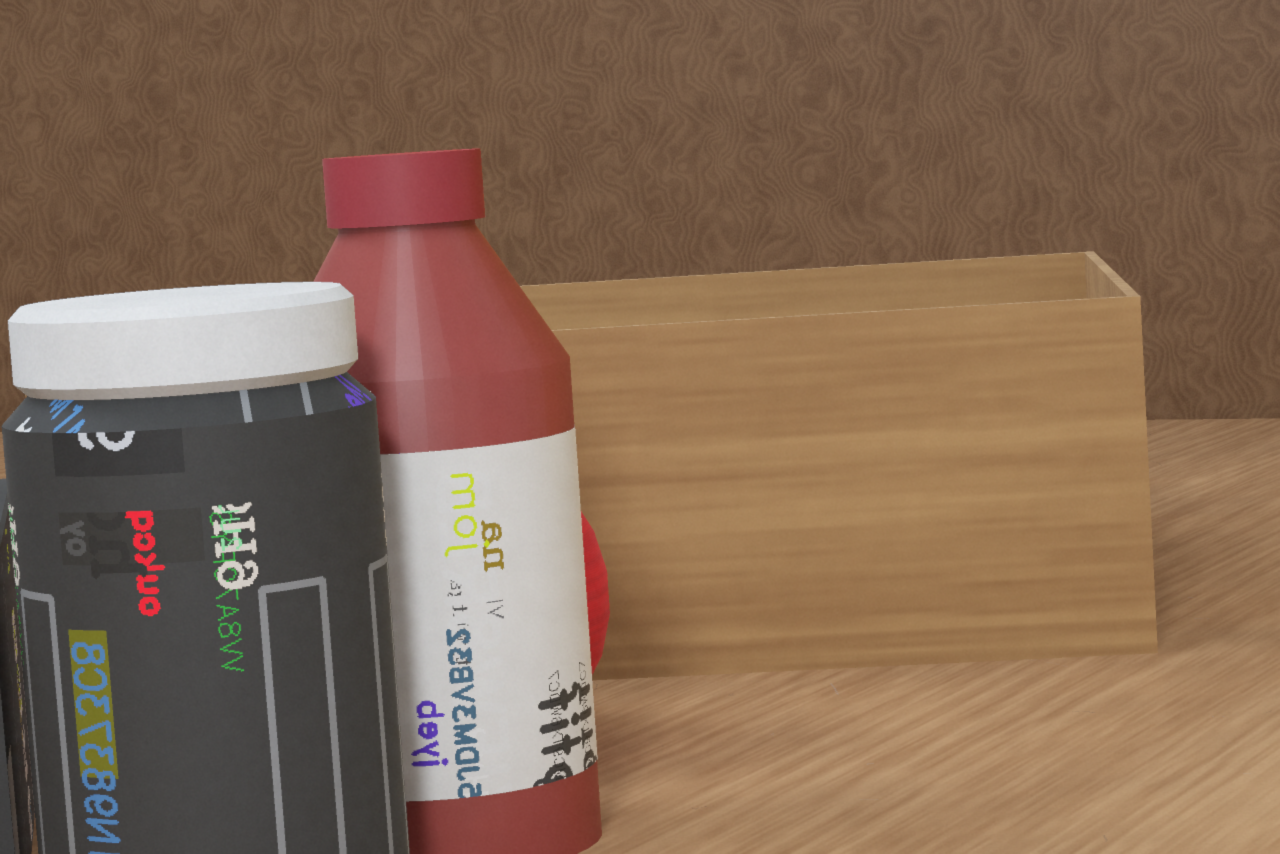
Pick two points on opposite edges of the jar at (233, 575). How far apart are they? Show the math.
Actual size ~ 6.3 cm
Opposite edges: (16, 591), (387, 564)
Apparent size = sqrt((387 - 16)**2 + (591 - 564)**2) = 372 px
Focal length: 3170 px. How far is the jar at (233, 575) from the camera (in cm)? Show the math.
Depth = focal length * actual size / apparent size = 3170 * 6.3 / 372 = 53.7 cm
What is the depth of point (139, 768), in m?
0.526
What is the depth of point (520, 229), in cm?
140.6
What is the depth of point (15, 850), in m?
0.549
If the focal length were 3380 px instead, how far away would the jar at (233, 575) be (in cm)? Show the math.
Depth = focal length * actual size / apparent size = 3380 * 6.3 / 372 = 57.2 cm
